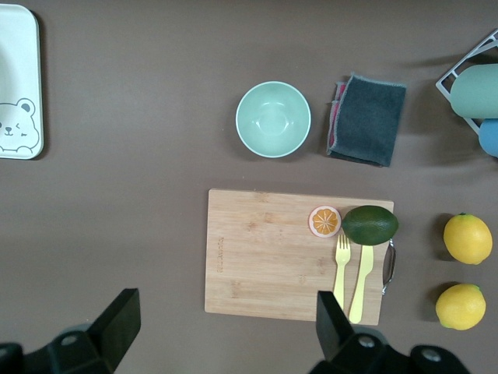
[INFO] the cutting board near (268, 266) left/right of gripper: right
[INFO] the orange slice near (324, 221) from gripper fingertips: 0.39 m
[INFO] the cutting board near (268, 266) distance along gripper axis: 0.38 m
